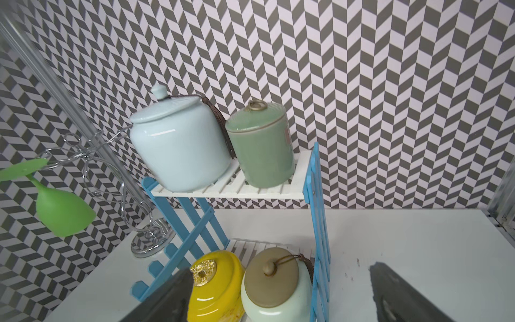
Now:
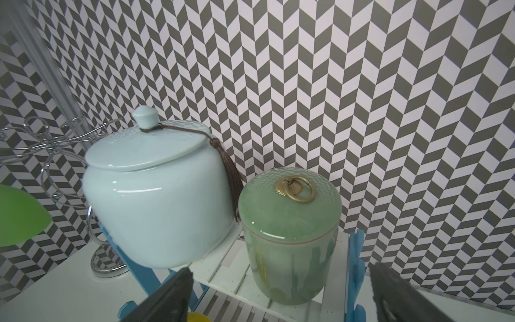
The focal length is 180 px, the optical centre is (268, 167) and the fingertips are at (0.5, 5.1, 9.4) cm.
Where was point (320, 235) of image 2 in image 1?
[271, 122]
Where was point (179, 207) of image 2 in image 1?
[189, 141]
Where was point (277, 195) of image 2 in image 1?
[245, 112]
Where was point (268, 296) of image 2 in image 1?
[257, 187]
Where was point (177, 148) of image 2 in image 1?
[183, 104]
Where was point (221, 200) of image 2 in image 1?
[218, 142]
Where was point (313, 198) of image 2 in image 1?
[265, 107]
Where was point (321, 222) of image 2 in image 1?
[271, 116]
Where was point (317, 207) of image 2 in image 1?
[269, 111]
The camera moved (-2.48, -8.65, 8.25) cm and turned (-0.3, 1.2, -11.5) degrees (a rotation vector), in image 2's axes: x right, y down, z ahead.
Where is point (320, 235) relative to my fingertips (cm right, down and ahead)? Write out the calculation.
In image 1: (271, 122)
Lens distortion: small, but non-square pixels can throw off triangulation
Depth by eye ≈ 11.6 cm
Right of the camera ≈ 3.3 cm
Down from the camera ≈ 4.0 cm
Offset = (right, down, depth) − fingertips = (3.3, 4.0, 11.6) − (0.5, 5.1, 9.4) = (2.8, -1.1, 2.2) cm
Between the fingers? no
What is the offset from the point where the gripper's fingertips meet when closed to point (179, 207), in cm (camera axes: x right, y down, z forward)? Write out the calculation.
In image 1: (189, 141)
Lens distortion: small
With the camera's turn undone = (189, 141) rotated by (0.3, -1.2, 11.5) degrees = (191, 124)
Parallax in y = 124 − 207 = -83 px
Pixels from centre = 124 − 167 = -43 px
Depth = (focal length × move down − pixels from centre × move ahead) / parallax = (180 × (-8.65) − (-43) × 8.25) / (-83) = (-1557 − (-354.75)) / (-83) = -1202.25 / (-83) = 14.5 cm
Right of the camera ≈ -7.2 cm
Down from the camera ≈ 3.0 cm
Offset = (right, down, depth) − fingertips = (-7.2, 3.0, 14.5) − (0.5, 5.1, 9.4) = (-7.7, -2.1, 5.1) cm
Between the fingers? no
